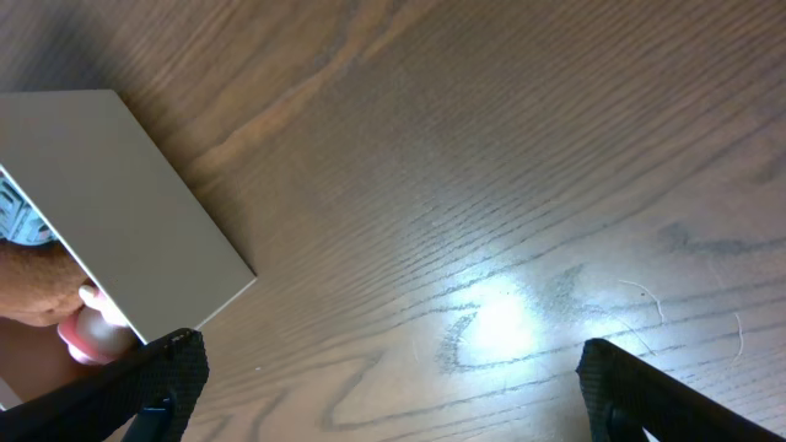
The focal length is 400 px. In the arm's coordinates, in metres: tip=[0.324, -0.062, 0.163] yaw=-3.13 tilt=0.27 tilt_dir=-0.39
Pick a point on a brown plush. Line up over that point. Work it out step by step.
Brown plush: pixel (42, 275)
Spot straight below the gripper: (459, 189)
Error right in the picture: about -0.300 m
Error up in the picture: about -0.074 m
Picture right, in the arm's axes = (cos(yaw), sin(yaw)) = (cos(-3.13), sin(-3.13)) = (-1.000, -0.012)
Picture up, in the arm's axes = (-sin(yaw), cos(yaw)) = (0.012, -1.000)
Move = error right * picture right + error up * picture up = -0.300 * (-1.000, -0.012) + (-0.074) * (0.012, -1.000) = (0.299, 0.078) m
Goal = tip + move = (0.324, -0.062) + (0.299, 0.078) = (0.623, 0.016) m
Length of the move = sqrt(0.299^2 + 0.078^2) = 0.309 m
Lined up to begin with (within 0.02 m)? 0.309 >= 0.02, so no
